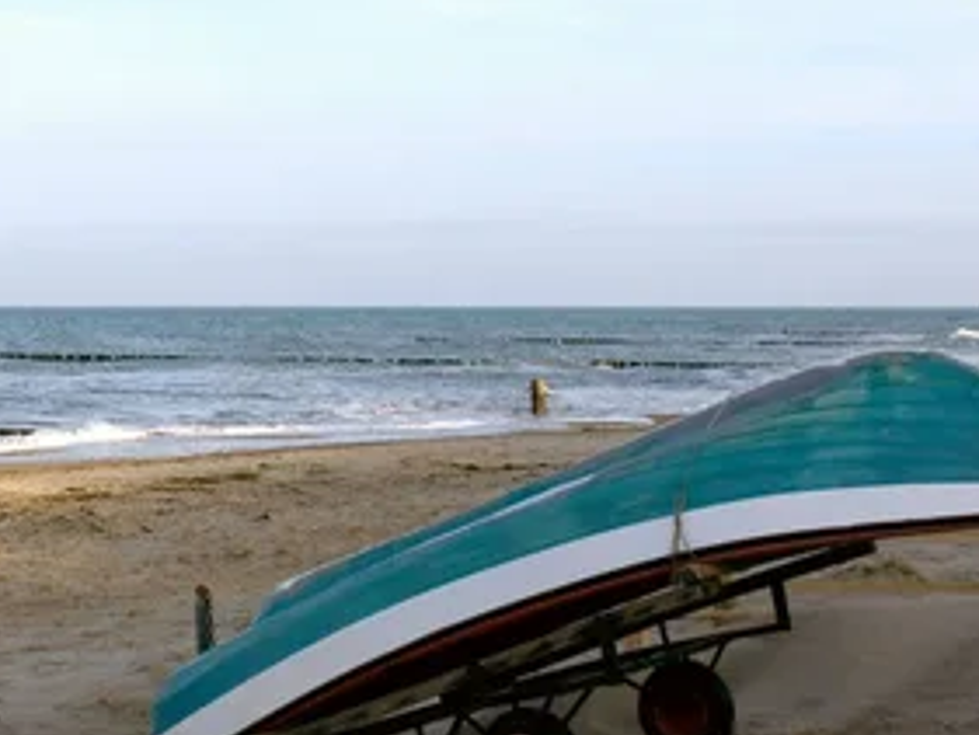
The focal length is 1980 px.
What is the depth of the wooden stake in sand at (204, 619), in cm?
823.4
